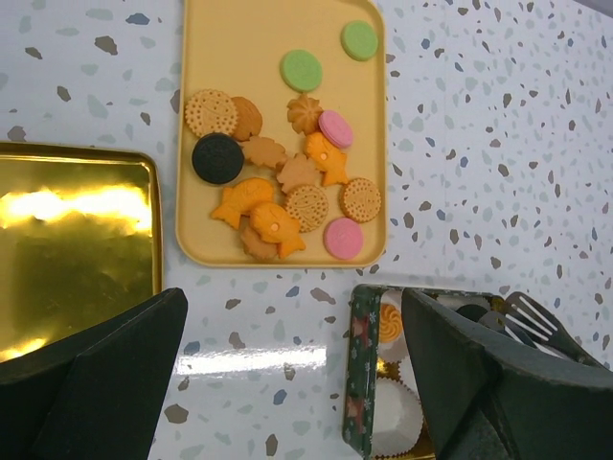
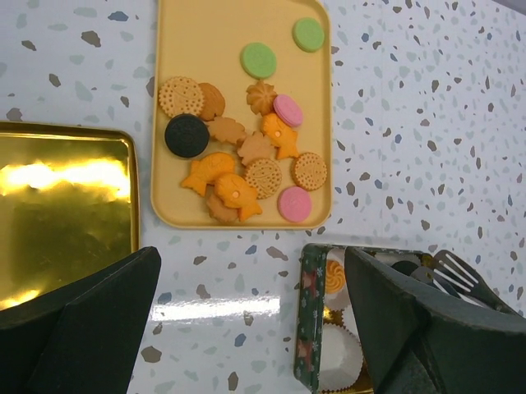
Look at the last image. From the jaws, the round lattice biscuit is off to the left as seen in the photo.
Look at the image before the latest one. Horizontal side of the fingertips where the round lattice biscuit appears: left
